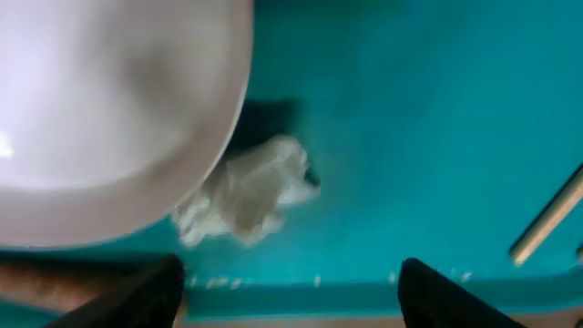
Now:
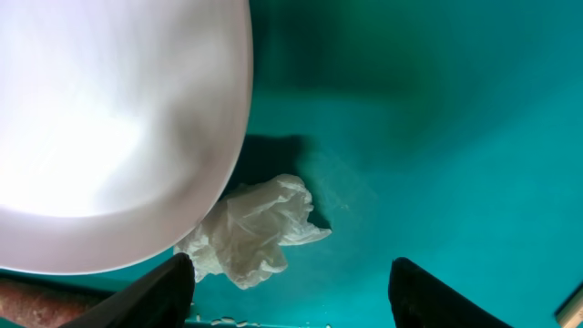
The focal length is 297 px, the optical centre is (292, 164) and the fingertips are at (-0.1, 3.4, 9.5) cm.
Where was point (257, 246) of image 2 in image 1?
[259, 203]
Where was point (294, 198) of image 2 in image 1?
[291, 157]
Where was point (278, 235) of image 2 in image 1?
[277, 192]
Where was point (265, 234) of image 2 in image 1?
[265, 192]
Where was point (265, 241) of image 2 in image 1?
[265, 199]
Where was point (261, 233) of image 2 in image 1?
[262, 191]
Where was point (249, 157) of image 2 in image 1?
[244, 120]
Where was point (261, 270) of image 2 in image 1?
[264, 224]
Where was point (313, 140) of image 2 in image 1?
[306, 104]
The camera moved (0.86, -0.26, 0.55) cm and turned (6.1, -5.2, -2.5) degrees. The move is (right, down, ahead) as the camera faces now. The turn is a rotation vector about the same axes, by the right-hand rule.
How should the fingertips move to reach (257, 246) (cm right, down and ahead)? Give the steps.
Same point in image 1: (259, 203)
Lens distortion: small
Without the rotation = (259, 203) rotated by (-6.1, 5.2, 2.5) degrees = (283, 234)
Disparity in x = 283 - 257 = 26 px
Pixels from centre = 283 - 292 = -9 px
Depth = (focal length · move right - pixels from centre · move ahead) / disparity = (297 · 0.86 - (-9) · 0.55) / 26 = (255.42 - (-4.95)) / 26 = 260.37 / 26 = 10.0 cm
Right of the camera = (x - centre x) · depth / focal length = (257 - 292) · 10.0 / 297 = -1.2 cm
Down from the camera = (y - centre y) · depth / focal length = (246 - 164) · 10.0 / 297 = 2.8 cm
From the fingertips = (right, down, depth) - fingertips = (-1.2, 2.8, 10.0) - (-0.1, 3.4, 9.5) = (-1.1, -0.6, 0.5) cm
Is that point where the fingertips would close? maybe
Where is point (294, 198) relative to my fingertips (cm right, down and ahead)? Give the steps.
Same point in image 1: (291, 157)
Lens distortion: small
Without the rotation = (291, 157) rotated by (-6.1, 5.2, 2.5) degrees = (318, 189)
Disparity in x = 318 - 294 = 24 px
Pixels from centre = 318 - 292 = 26 px
Depth = (focal length · move right - pixels from centre · move ahead) / disparity = (297 · 0.86 - 26 · 0.55) / 24 = (255.42 - 14.3) / 24 = 241.12 / 24 = 10.0 cm
Right of the camera = (x - centre x) · depth / focal length = (294 - 292) · 10.0 / 297 = 0.1 cm
Down from the camera = (y - centre y) · depth / focal length = (198 - 164) · 10.0 / 297 = 1.1 cm
From the fingertips = (right, down, depth) - fingertips = (0.1, 1.1, 10.0) - (-0.1, 3.4, 9.5) = (0.2, -2.3, 0.5) cm
Is that point where the fingertips would close? no
